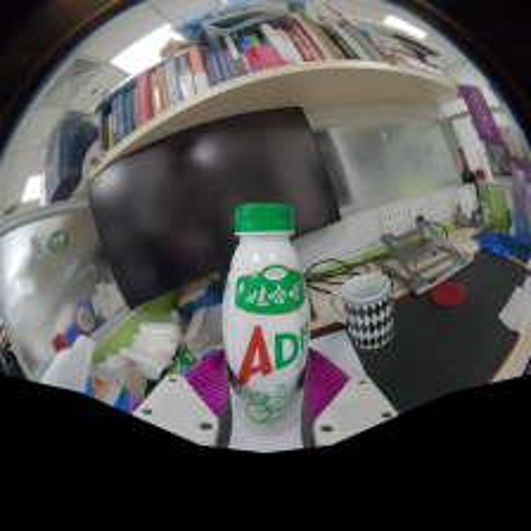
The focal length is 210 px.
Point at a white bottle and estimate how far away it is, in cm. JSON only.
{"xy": [266, 333], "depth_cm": 9.8}
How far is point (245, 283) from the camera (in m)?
0.10
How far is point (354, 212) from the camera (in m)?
0.56
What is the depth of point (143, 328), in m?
0.38
